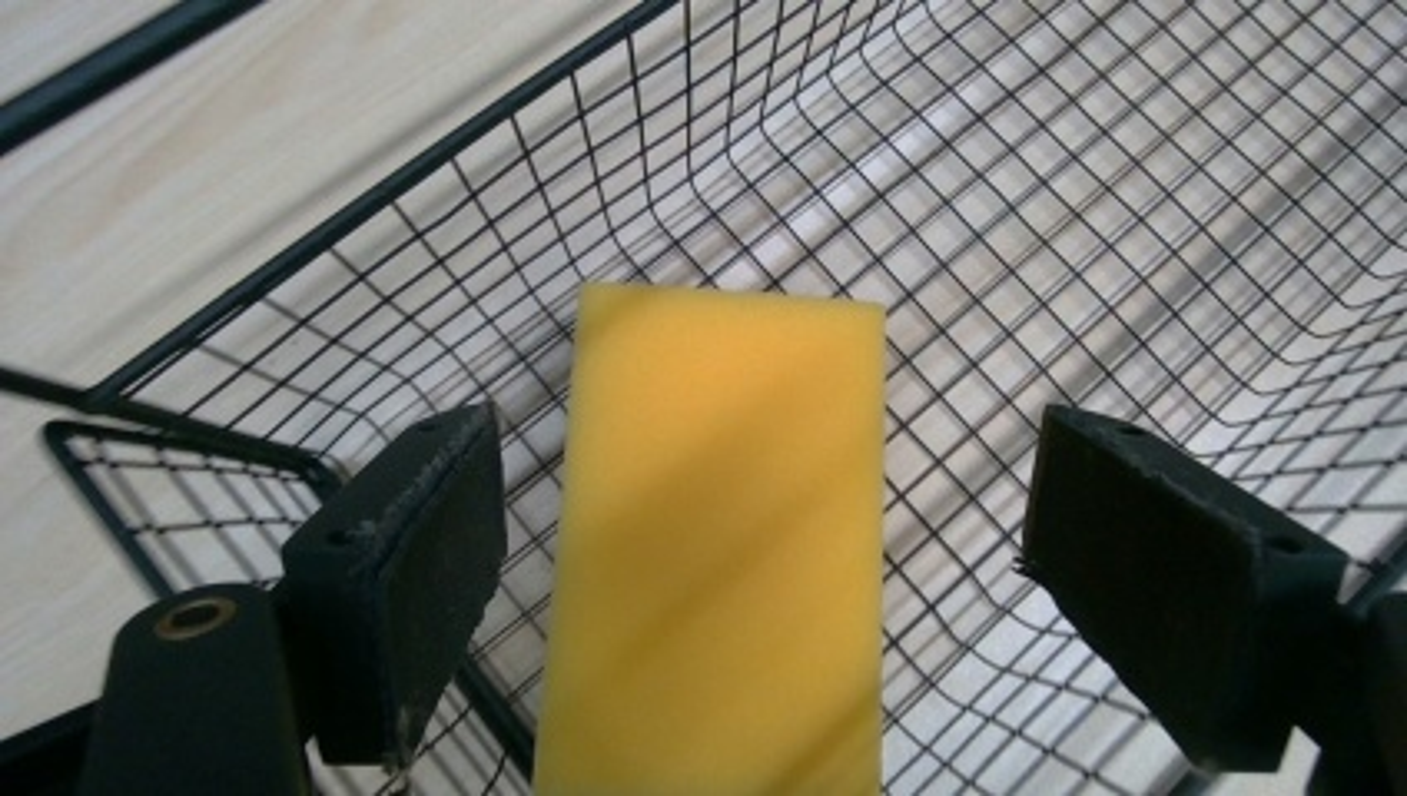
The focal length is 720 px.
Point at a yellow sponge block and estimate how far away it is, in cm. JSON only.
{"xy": [711, 688], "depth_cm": 13.9}
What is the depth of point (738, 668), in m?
0.140
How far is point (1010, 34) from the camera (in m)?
0.212
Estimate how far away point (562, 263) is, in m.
0.194
